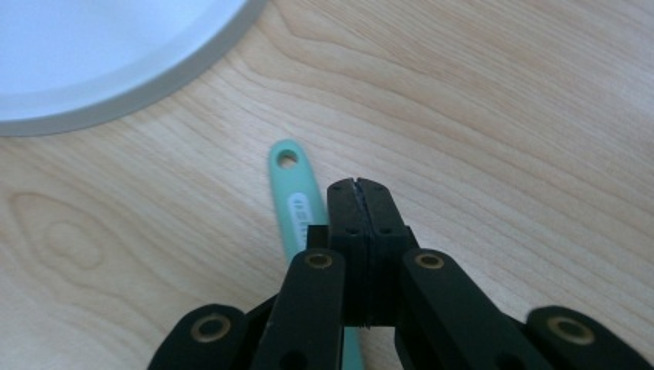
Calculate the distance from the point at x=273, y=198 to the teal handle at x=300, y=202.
1.1 centimeters
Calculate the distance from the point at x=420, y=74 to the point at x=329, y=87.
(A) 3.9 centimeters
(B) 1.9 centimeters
A
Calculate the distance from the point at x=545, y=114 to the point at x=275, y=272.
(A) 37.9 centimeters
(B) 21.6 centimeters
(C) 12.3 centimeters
C
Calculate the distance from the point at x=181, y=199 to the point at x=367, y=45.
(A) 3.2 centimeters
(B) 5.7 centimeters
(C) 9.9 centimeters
C
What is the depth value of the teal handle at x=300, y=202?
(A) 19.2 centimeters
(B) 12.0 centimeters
B
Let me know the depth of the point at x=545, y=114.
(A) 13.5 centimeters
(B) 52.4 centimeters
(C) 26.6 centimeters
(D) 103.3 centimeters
A
